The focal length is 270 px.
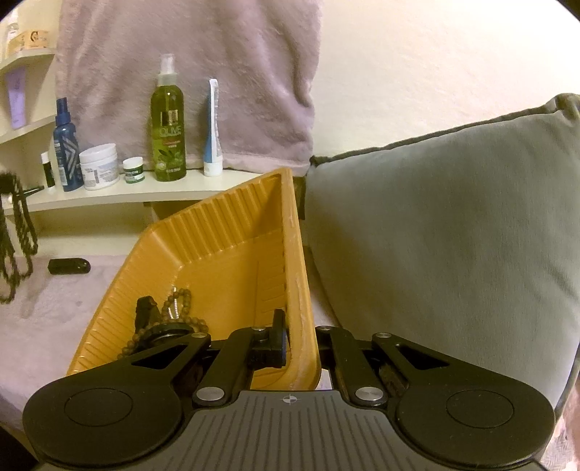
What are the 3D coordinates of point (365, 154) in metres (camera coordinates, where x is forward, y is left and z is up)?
(0.294, -0.087, 0.110)

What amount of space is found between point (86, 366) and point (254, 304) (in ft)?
0.475

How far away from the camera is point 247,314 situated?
0.696 feet

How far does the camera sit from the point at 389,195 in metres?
0.226

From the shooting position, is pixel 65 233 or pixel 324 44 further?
pixel 65 233

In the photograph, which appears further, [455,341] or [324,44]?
[324,44]

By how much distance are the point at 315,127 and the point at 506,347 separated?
1.296 ft

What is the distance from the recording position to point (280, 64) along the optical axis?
0.999 feet

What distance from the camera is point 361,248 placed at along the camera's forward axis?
0.802 ft

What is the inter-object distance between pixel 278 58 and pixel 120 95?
232 millimetres

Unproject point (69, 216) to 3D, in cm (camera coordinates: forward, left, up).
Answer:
(39.6, 42.4, 6.6)

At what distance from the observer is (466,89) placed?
368 millimetres

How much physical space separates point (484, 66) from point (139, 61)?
0.596 meters

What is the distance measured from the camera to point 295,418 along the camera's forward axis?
0.049 m

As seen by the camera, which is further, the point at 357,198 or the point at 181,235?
the point at 181,235

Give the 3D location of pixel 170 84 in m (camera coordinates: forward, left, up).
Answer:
(0.278, 0.154, 0.213)

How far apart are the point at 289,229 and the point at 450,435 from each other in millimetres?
144

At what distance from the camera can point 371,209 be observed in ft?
0.794

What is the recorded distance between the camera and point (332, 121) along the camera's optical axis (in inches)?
15.88

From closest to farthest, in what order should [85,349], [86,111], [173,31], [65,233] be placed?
[85,349] → [173,31] → [86,111] → [65,233]

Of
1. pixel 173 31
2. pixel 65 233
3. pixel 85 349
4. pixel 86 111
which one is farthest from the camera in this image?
pixel 65 233

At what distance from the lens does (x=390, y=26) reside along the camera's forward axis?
1.008 feet

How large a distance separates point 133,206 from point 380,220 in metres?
0.392
